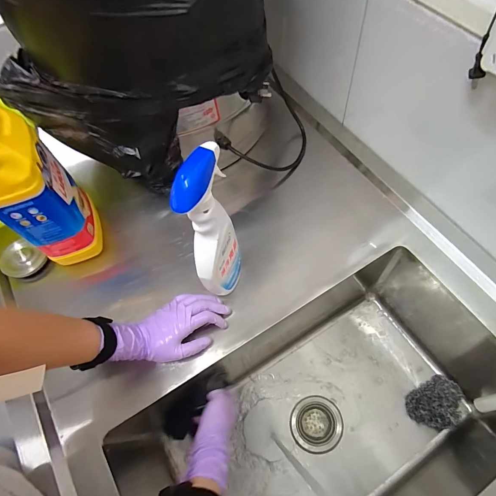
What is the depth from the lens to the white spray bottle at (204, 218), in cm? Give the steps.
Edges: (194, 149), (223, 296)
Real span across the line of sight ≈ 21.8 cm
Apparent span = √((223 − 194)² + (296 − 149)²) = 150 px
Focal length ≈ 300 px
Distance = focal length × real span ÷ apparent span = 300 × 21.8 ÷ 150 = 43.6 cm
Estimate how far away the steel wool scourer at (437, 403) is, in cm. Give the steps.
Edges: (411, 419), (459, 385)
Real span across the line of sight ≈ 12.8 cm
Apparent span = √((459 − 411)² + (419 − 385)²) = 59 px
Distance = focal length × real span ÷ apparent span = 300 × 12.8 ÷ 59 = 65.1 cm
